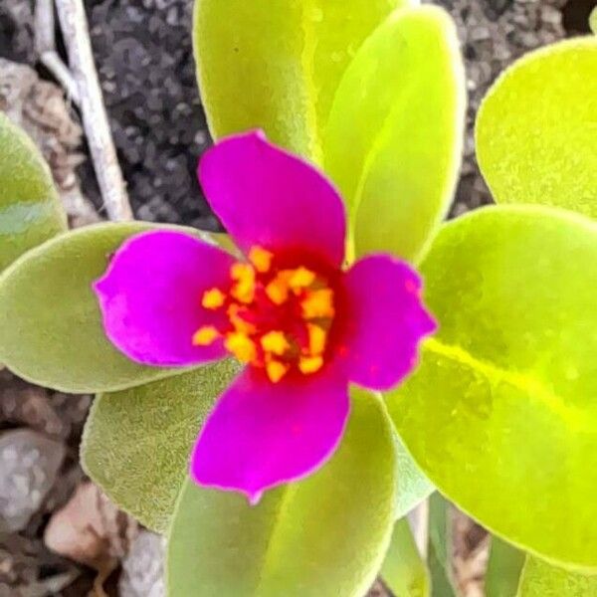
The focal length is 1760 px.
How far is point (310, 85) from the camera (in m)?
0.09
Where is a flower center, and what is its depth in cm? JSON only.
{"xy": [273, 315], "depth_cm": 8.0}
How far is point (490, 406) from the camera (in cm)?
8.3
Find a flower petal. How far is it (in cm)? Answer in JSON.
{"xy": [271, 431], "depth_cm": 8.1}
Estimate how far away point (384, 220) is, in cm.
8.3
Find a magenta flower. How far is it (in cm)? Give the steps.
Location: (267, 314)
Opposite edges: (219, 144), (311, 470)
Apparent span = sqrt((311 - 219)**2 + (470 - 144)**2) = 339 px
Physical span ~ 1.6 cm
Depth = focal length * physical span / apparent span = 1760 * 1.6 / 339 = 8.3 cm
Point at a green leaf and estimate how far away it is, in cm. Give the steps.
Location: (399, 131)
Opposite edges: (385, 249), (415, 8)
Apparent span = sqrt((415 - 385)**2 + (249 - 8)**2) = 243 px
Physical span ~ 1.1 cm
Depth = focal length * physical span / apparent span = 1760 * 1.1 / 243 = 8.0 cm
